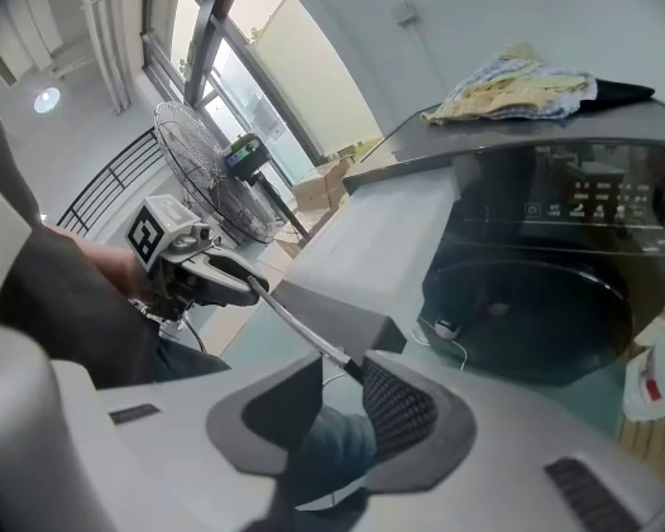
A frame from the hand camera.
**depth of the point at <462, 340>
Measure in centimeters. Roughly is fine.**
approx. 55 cm

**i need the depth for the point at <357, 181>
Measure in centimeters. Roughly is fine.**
approx. 32 cm

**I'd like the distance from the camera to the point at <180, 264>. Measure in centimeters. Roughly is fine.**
approx. 19 cm

